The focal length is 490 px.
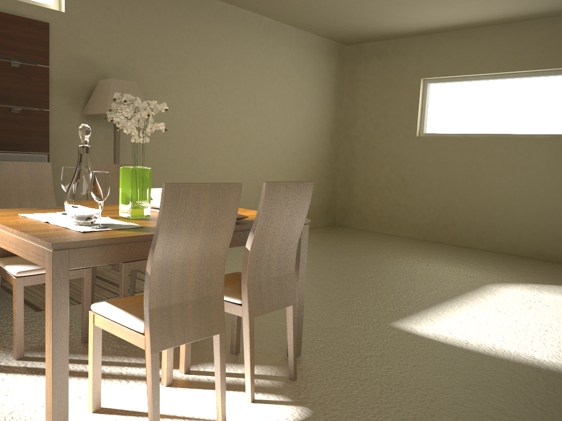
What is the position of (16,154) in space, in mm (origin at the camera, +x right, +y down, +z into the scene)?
(-2253, -479, 4141)

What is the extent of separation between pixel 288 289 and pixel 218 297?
512 mm

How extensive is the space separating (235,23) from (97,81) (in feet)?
6.88

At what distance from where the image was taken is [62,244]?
5.59ft

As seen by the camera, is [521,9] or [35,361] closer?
[35,361]

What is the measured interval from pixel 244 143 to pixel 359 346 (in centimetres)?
411

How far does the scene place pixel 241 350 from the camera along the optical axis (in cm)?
282

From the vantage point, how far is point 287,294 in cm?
242

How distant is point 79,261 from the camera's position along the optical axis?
5.79 feet

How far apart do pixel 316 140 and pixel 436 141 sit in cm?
180

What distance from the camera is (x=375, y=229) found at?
7.80m

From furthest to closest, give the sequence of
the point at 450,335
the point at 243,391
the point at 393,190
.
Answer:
the point at 393,190 > the point at 450,335 > the point at 243,391

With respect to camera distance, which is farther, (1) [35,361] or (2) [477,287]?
(2) [477,287]

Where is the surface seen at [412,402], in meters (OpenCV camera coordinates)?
(0.63, 0.91, 2.32)

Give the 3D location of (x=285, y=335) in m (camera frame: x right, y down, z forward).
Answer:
(0.03, 0.79, 3.10)

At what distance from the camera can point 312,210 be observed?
7820 millimetres

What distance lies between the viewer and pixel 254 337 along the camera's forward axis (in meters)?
3.04

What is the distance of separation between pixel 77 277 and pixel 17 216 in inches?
23.9

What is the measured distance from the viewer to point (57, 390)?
176 cm

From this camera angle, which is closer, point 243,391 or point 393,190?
point 243,391

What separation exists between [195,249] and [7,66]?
11.6 feet

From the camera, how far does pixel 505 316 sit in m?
3.75

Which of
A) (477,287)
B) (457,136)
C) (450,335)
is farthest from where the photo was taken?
(457,136)
